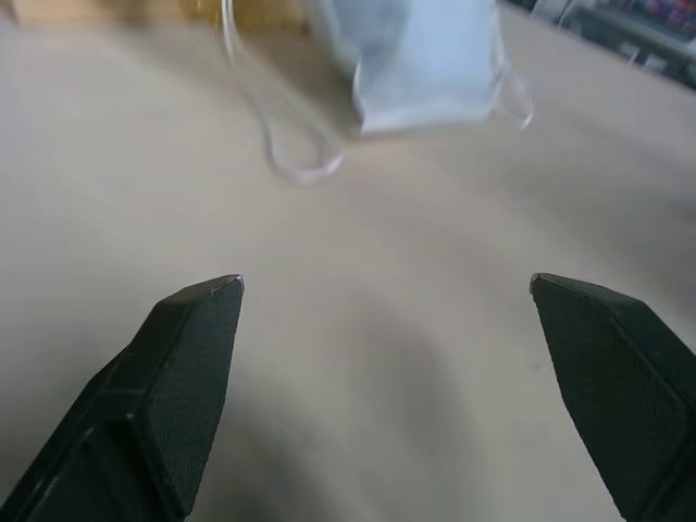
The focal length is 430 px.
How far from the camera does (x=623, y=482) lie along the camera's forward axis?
0.226ft

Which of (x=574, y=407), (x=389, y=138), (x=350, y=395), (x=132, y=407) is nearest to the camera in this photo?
(x=132, y=407)

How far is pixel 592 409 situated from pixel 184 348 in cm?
7.1

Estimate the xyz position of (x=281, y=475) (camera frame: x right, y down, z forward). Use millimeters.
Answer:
(-15, 47, 94)

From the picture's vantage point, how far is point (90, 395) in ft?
0.199

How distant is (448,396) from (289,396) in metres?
0.044

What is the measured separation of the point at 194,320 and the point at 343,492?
0.055 m

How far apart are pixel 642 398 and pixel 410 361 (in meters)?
0.066

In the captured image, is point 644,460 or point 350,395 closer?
point 644,460

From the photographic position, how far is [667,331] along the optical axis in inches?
2.72

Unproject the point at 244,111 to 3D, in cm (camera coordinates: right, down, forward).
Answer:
(-5.0, -7.2, 20.6)

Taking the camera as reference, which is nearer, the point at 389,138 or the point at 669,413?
the point at 669,413

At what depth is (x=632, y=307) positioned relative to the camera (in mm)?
75

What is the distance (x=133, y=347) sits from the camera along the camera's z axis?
0.068 metres

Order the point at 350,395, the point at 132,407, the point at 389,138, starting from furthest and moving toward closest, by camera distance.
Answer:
the point at 389,138 → the point at 350,395 → the point at 132,407

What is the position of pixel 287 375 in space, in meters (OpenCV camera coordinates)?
(-0.016, 0.029, 0.110)

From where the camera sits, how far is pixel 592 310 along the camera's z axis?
7.8 cm

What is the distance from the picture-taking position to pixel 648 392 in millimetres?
62

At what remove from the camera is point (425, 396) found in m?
0.117

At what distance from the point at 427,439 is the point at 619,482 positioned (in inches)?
1.86

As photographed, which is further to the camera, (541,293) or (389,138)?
(389,138)

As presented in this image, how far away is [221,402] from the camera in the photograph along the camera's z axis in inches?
3.29

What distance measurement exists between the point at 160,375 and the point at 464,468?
7.8cm
